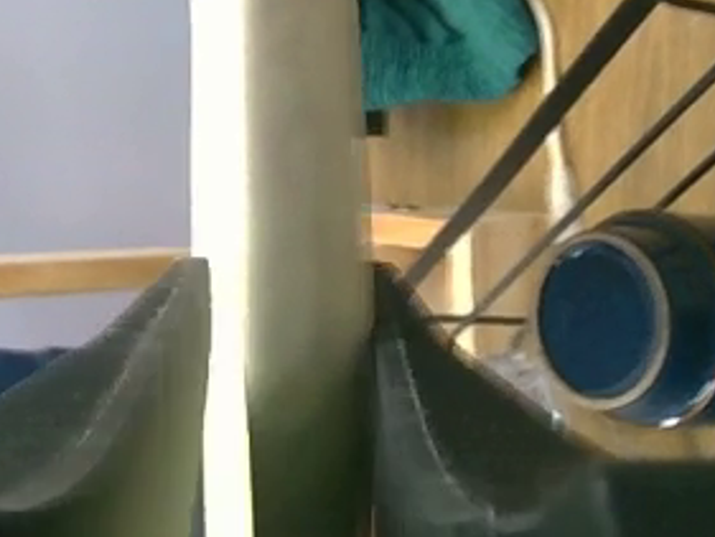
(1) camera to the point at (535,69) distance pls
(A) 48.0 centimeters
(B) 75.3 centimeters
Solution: A
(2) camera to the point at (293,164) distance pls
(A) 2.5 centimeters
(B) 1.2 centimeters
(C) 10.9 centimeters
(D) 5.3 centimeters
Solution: C
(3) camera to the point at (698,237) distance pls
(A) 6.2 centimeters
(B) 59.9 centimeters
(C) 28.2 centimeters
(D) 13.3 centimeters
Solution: C
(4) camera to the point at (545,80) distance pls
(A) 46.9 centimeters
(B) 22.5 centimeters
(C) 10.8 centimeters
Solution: A
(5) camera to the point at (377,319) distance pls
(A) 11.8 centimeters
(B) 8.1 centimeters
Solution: A
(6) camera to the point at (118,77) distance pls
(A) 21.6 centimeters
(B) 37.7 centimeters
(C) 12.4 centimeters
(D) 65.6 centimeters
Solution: D
